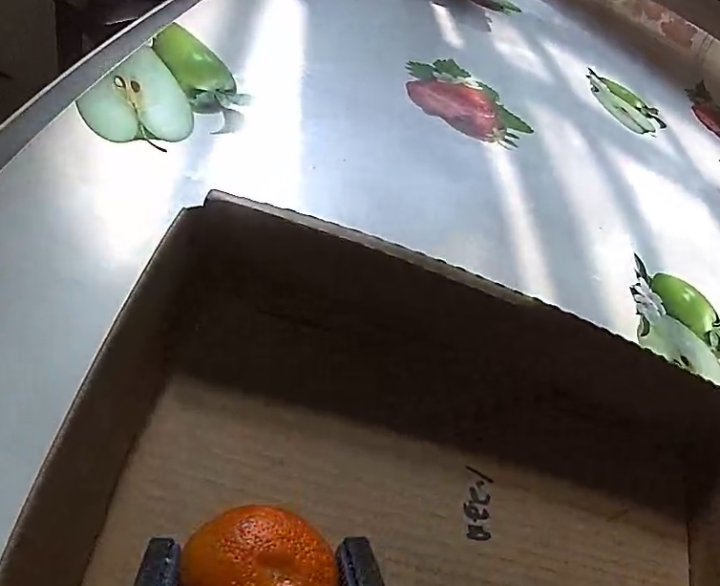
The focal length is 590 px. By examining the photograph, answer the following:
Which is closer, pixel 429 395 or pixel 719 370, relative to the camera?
pixel 429 395

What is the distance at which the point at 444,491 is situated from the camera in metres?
0.158

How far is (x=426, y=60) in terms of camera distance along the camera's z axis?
348mm

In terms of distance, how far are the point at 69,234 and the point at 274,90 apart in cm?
14.1

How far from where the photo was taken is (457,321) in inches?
6.82

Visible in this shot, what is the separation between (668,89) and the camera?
51.3 cm

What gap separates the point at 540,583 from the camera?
14.9cm

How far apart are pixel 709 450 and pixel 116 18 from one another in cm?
99.1

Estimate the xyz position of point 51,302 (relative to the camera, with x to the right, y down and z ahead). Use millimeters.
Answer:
(-89, 0, 154)

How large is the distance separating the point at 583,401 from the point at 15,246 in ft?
0.613

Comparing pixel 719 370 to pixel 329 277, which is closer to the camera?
pixel 329 277

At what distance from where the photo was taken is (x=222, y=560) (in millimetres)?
94

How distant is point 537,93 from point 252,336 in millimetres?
290

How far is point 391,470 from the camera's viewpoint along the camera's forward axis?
0.158 metres

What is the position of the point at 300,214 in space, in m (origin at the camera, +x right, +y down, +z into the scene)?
(-0.016, -0.022, 0.160)

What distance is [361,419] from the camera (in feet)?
0.542

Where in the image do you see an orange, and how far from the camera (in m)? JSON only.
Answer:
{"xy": [260, 583], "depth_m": 0.092}

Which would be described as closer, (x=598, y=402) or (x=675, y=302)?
(x=598, y=402)
